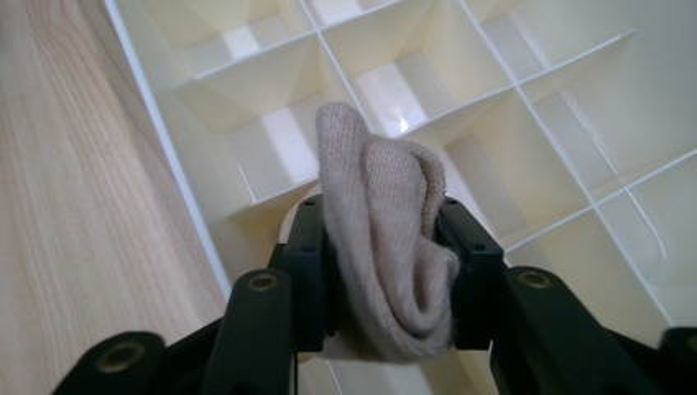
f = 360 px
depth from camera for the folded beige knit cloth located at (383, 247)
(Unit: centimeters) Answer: It's roughly 7.4cm from the lens.
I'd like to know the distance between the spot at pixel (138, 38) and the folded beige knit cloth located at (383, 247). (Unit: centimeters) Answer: Estimated: 11.7cm.
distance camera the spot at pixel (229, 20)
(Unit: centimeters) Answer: Around 19.8cm.
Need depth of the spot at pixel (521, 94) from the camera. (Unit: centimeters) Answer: About 14.5cm.
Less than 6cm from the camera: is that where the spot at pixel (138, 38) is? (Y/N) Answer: N
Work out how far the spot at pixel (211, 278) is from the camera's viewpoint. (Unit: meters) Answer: 0.172m from the camera.
